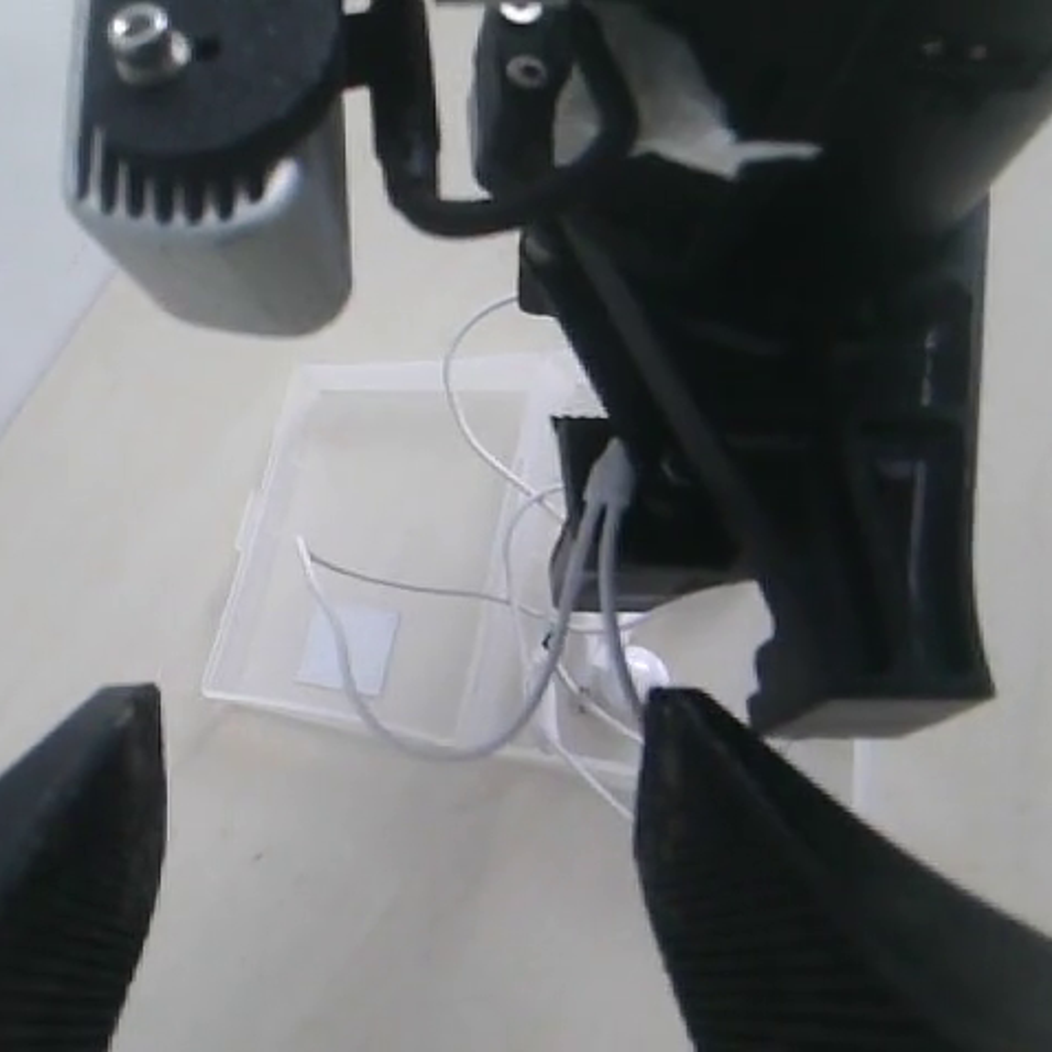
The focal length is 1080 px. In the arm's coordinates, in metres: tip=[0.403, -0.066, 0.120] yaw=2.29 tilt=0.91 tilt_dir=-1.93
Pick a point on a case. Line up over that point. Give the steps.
Case: pixel (359, 467)
Where the gripper would land: (765, 857)
Gap right in the image ~ -0.112 m
Gap up in the image ~ 0.121 m
Image right, in the arm's axes = (cos(yaw), sin(yaw)) = (cos(2.29), sin(2.29)) = (-0.659, 0.752)
Image up, in the arm's axes = (-sin(yaw), cos(yaw)) = (-0.752, -0.659)
Move = gap right * image right + gap up * image up = -0.112 * (-0.659, 0.752) + 0.121 * (-0.752, -0.659) = (-0.017, -0.164) m
Target = tip + move = (0.403, -0.066) + (-0.017, -0.164) = (0.386, -0.230) m
Length of the move = sqrt((-0.017)**2 + (-0.164)**2) = 0.165 m
Lined up already (within 0.02 m)? 0.165 >= 0.02, so no
